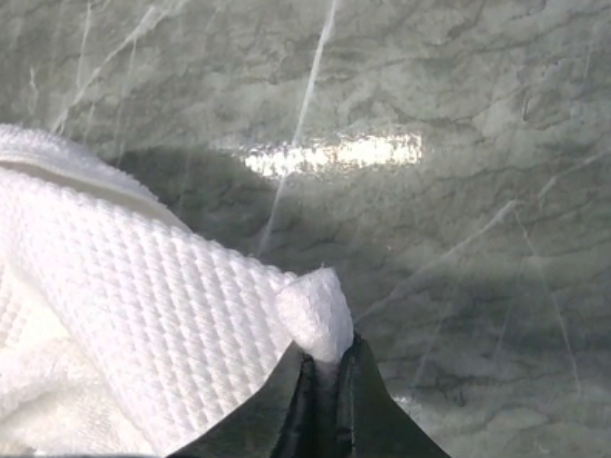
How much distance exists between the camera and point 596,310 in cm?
19.3

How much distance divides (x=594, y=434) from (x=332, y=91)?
15.2cm

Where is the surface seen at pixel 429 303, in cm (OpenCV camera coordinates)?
(4.5, 2.7, 21.5)

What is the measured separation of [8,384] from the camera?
22.0 centimetres

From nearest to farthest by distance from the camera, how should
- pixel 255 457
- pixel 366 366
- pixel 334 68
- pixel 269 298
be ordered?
pixel 255 457 → pixel 366 366 → pixel 269 298 → pixel 334 68

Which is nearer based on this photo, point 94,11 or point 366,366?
point 366,366

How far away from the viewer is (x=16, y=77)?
28.3 centimetres

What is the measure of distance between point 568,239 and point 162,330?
0.132m

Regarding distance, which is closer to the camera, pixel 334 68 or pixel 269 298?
pixel 269 298

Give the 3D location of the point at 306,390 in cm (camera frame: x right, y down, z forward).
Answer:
(0.0, 2.9, 10.5)

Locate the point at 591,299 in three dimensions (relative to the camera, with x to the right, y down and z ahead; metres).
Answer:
(0.095, 0.023, 0.194)

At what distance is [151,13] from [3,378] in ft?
0.495

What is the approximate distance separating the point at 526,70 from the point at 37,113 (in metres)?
0.207

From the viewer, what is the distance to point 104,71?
26.5 centimetres

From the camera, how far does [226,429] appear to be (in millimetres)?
88

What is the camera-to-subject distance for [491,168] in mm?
205

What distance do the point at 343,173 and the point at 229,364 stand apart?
0.094 m

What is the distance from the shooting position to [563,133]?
0.195 meters

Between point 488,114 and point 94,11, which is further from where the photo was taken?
point 94,11

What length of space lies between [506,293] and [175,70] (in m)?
0.155

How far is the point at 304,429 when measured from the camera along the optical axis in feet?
0.285

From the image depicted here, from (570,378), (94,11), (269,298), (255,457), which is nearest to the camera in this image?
(255,457)

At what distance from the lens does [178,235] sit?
0.565ft
